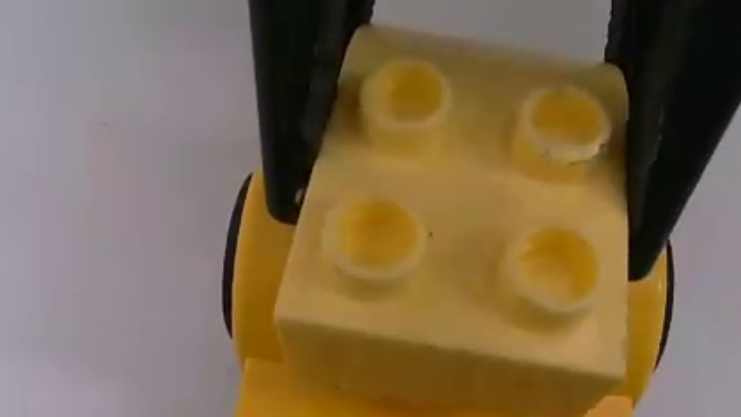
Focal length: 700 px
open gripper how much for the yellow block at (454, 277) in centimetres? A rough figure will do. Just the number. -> 4
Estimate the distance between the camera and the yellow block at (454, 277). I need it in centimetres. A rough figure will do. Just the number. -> 7
